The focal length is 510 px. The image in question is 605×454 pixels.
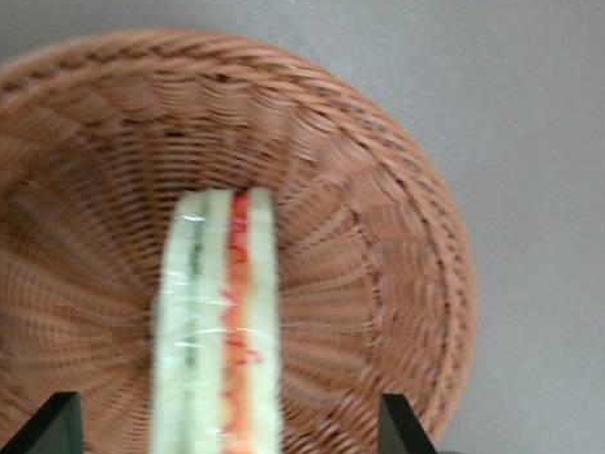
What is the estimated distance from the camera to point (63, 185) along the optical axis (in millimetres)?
249

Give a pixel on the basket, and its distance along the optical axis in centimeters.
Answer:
(7, 219), 24.8 centimeters

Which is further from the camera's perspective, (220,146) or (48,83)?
(220,146)

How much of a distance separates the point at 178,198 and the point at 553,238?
21.6 centimetres

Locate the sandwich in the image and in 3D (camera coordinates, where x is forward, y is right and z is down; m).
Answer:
(220, 363), at (0.200, -0.033, 0.055)

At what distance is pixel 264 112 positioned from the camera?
232 mm

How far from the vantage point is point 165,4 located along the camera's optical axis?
0.241m

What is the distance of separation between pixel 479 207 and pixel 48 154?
0.231 metres

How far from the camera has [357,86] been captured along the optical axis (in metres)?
0.264

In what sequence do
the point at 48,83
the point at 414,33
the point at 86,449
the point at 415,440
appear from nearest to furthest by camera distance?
1. the point at 415,440
2. the point at 48,83
3. the point at 414,33
4. the point at 86,449

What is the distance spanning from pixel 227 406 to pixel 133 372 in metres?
0.117

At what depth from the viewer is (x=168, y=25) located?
0.800 ft

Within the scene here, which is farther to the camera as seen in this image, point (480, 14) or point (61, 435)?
point (480, 14)

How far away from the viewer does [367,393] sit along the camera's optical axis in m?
0.299

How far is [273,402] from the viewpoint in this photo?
20.3 cm

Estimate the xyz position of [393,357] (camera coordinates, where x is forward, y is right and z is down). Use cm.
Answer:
(28.8, 5.1, 7.4)

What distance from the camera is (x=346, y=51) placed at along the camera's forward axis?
0.845ft

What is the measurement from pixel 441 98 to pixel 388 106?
0.093ft

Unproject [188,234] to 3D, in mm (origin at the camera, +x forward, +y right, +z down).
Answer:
(231, -53, 4)
